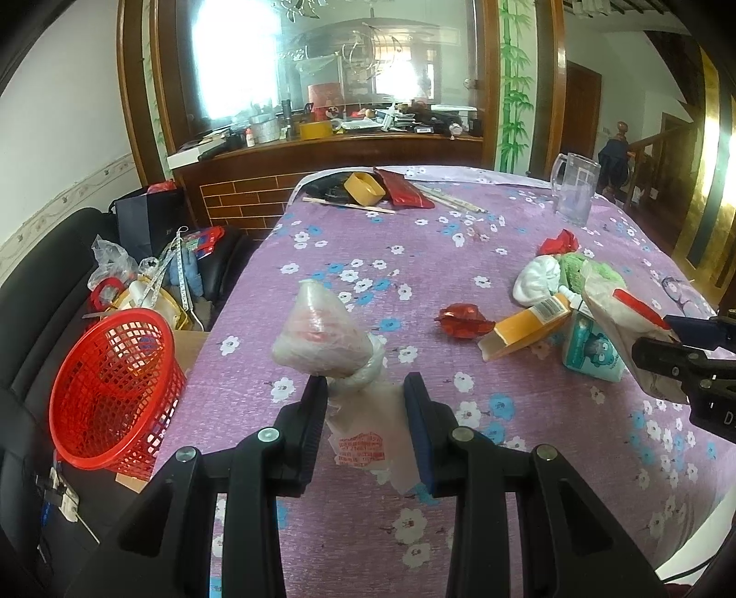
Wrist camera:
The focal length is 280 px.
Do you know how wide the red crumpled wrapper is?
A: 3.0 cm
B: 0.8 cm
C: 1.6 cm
A
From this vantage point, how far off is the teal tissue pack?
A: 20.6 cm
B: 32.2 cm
A
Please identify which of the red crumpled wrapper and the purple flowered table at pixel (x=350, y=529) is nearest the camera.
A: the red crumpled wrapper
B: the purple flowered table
B
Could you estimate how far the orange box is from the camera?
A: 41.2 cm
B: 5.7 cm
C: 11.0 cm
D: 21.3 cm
D
